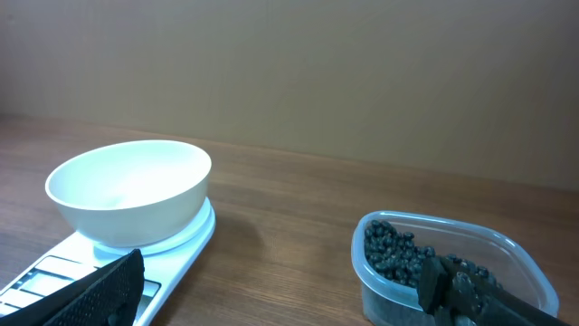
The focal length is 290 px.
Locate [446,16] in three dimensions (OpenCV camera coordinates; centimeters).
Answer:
(26.4, -24.0, 48.0)

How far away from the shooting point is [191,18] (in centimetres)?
58.6

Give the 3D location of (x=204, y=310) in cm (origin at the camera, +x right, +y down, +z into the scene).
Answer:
(-8.1, 14.6, 28.8)

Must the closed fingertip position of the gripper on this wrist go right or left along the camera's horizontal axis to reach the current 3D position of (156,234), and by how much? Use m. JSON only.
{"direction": "left", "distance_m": 0.133}

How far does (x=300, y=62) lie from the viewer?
57.0 centimetres

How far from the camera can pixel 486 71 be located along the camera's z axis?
1.635ft

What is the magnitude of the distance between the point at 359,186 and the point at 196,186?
1.022ft

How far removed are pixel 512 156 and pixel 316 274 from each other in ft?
1.525

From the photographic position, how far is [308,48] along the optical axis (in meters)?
0.555

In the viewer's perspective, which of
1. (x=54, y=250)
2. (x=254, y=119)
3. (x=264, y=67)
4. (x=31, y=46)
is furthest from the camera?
(x=31, y=46)

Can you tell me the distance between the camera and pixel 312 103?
598 millimetres

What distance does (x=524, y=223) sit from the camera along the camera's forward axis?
444mm

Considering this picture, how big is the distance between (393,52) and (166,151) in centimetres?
41.6

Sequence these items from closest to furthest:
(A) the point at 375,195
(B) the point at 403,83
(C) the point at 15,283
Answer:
(C) the point at 15,283, (A) the point at 375,195, (B) the point at 403,83

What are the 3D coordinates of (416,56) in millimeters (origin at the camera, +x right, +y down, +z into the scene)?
(230, -187, 515)

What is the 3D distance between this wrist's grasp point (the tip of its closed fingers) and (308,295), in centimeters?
24.1

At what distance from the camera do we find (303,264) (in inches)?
13.75

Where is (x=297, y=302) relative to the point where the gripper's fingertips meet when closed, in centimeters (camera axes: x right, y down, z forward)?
(1.1, 10.9, 20.7)

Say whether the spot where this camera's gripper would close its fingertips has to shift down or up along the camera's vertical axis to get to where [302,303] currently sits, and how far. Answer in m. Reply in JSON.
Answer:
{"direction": "down", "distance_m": 0.110}

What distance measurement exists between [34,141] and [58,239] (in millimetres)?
413

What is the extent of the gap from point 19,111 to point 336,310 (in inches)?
39.06

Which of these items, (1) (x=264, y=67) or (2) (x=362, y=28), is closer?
(2) (x=362, y=28)

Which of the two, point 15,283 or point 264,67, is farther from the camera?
point 264,67

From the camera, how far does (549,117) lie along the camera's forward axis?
503 millimetres

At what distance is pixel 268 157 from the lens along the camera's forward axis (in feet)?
2.041

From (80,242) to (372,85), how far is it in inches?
20.22
